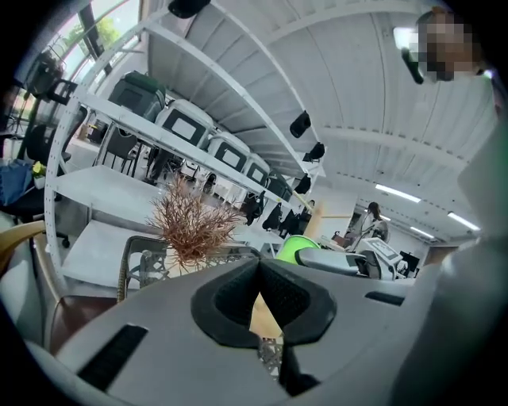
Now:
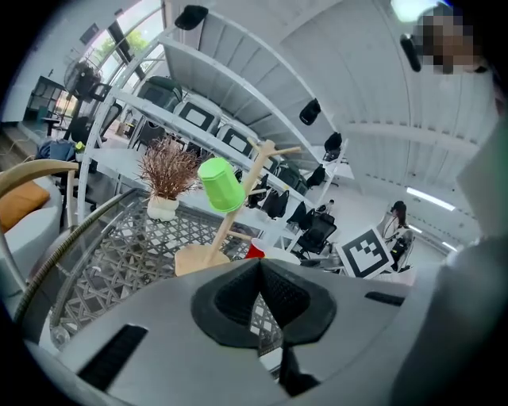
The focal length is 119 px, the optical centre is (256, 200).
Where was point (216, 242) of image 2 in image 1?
hidden
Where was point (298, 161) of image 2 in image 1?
[282, 168]
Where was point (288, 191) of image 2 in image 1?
[280, 203]
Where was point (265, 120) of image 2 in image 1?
[256, 131]
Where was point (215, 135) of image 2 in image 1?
[206, 150]
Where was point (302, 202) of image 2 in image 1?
[291, 210]
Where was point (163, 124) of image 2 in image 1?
[138, 133]
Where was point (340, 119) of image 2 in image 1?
[316, 123]
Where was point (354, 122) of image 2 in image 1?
[329, 127]
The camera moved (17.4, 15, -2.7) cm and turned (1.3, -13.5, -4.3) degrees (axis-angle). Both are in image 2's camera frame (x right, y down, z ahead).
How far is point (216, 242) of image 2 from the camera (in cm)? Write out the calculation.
Match in image 1: hidden, so can't triangulate
Estimated depth ~ 25.4 cm
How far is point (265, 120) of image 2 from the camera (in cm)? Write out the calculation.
Match in image 1: (256, 131)
Lens distortion: too large to triangulate
Estimated depth ~ 89.8 cm
